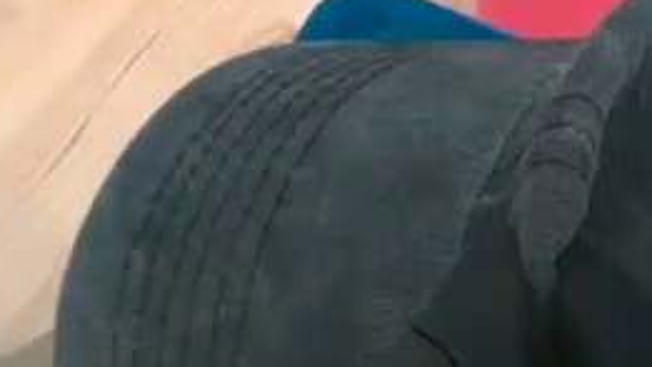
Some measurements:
Q: Give me the direct distance from the surface at <645, 350> to the surface at <296, 325>. Roughly is fine.
A: 6 centimetres.
Q: Measure how far the surface at <620, 280> and the surface at <645, 315> are from each other. Roughly is fine.
A: 1 centimetre.
Q: Depth to the surface at <405, 71>, please. Roughly is fine.
A: 14 centimetres.
Q: Distance of the surface at <328, 278> from the lens? Roughly is fine.
A: 12 centimetres.
Q: I need to know which is nearer the camera, the surface at <296, 325> or the surface at <620, 280>.
A: The surface at <620, 280>.
Q: In terms of depth, which comes first from the camera: the surface at <538, 238> or the surface at <645, 315>?
A: The surface at <645, 315>.
Q: Depth of the surface at <645, 350> from the viewer? Roughly is fine.
A: 7 centimetres.
Q: How far do you reckon the surface at <538, 238> is from the surface at <328, 278>? Roughly is fine.
A: 4 centimetres.
